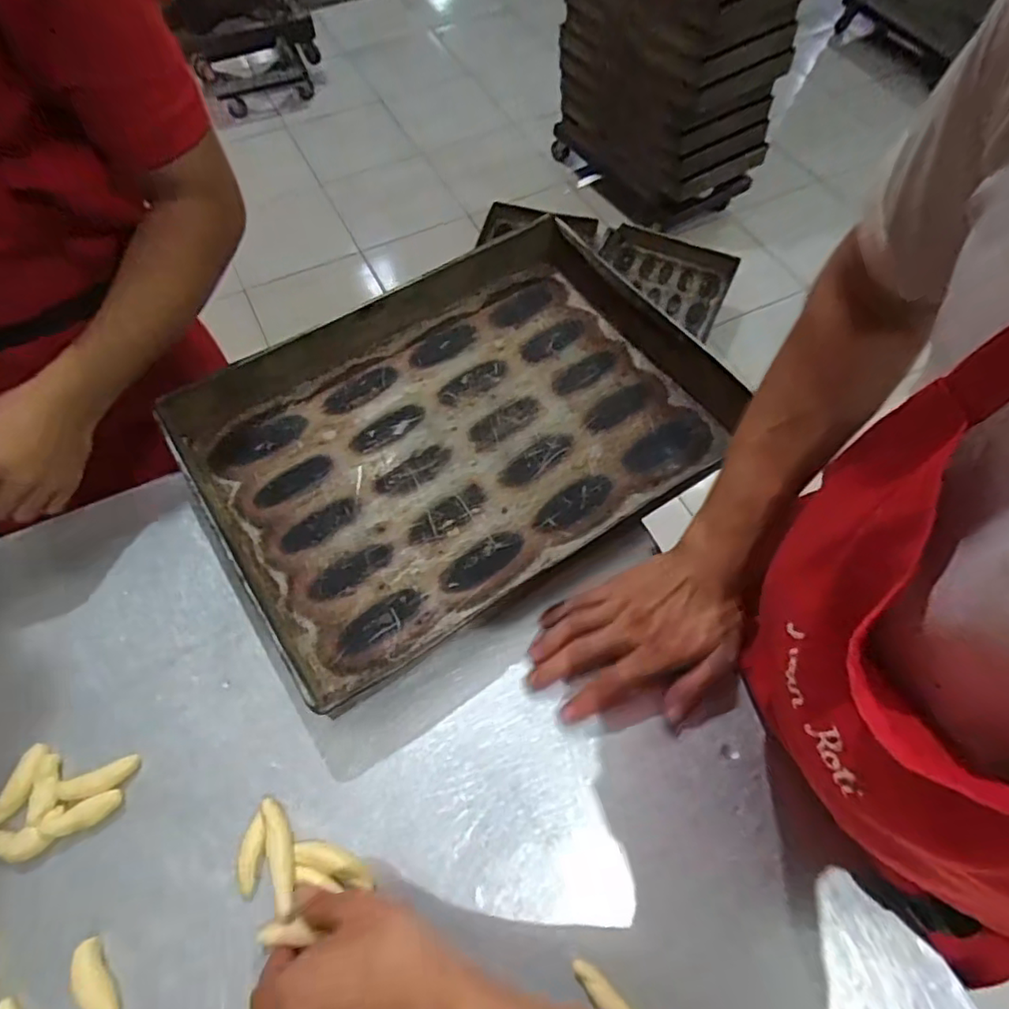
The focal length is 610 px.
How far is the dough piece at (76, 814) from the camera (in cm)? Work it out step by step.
Edge pixels: (38, 829), (123, 798)
Physical size ≈ 7.2 cm
Size in the image = √((123 − 38)² + (829 − 798)²) = 90 px
Distance from the camera = focal length × physical size / size in the image = 610 × 7.2 / 90 = 48.8 cm
